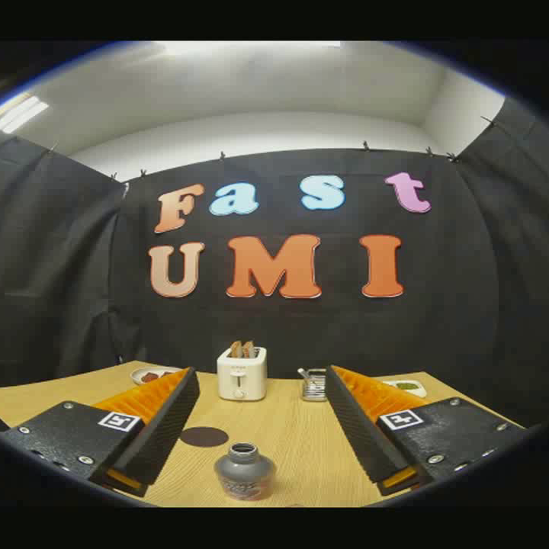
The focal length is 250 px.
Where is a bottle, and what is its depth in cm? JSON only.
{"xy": [244, 471], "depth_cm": 25.2}
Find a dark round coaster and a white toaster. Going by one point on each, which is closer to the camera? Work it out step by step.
Dark round coaster: pixel (204, 437), depth ≈ 44.3 cm
White toaster: pixel (241, 374), depth ≈ 61.7 cm
Comparison: 44.3 < 61.7
Closer: dark round coaster
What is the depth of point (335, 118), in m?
1.276
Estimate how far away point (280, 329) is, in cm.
92.1
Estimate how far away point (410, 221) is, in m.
0.826
